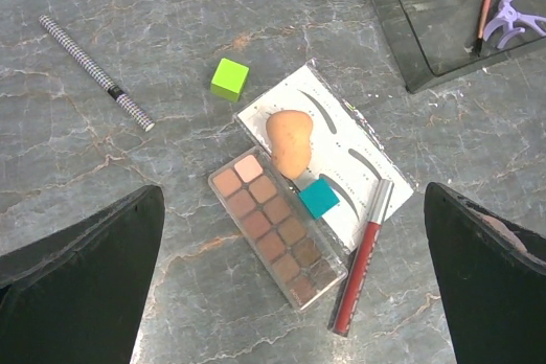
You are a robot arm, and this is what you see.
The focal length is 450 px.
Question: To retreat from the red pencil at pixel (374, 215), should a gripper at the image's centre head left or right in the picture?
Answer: left

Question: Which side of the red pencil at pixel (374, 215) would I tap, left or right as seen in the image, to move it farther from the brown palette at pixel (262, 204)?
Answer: left

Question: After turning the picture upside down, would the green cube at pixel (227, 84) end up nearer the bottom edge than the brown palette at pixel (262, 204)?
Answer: yes

